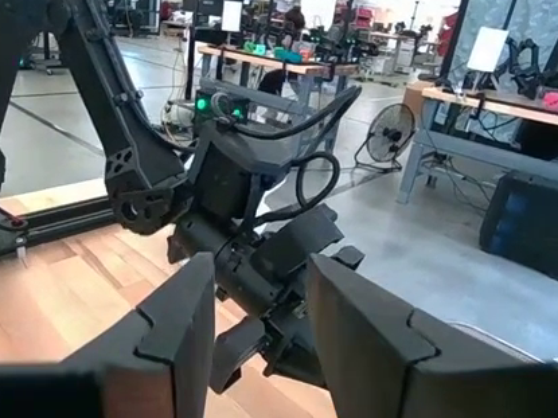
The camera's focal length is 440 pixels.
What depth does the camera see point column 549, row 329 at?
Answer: It's about 2.247m away.
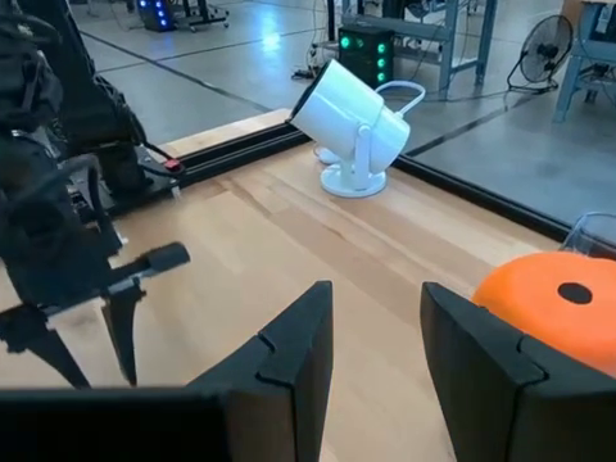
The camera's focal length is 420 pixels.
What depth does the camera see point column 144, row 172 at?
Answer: It's about 0.658m away.
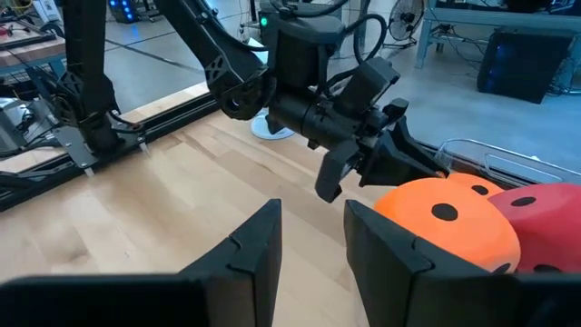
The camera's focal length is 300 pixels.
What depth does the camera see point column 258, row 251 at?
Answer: It's about 0.067m away.
